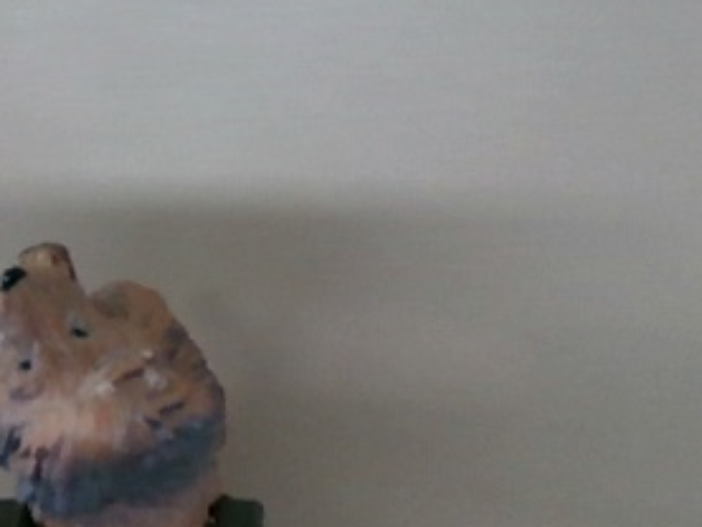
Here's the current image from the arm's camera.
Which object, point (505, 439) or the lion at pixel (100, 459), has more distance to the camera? point (505, 439)
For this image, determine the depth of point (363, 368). 30.0 centimetres
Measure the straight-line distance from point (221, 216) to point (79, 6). 7.4 centimetres
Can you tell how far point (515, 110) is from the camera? 29.3 centimetres
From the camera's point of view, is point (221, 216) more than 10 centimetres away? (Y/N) Y
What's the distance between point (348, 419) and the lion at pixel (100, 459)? 16.6 centimetres
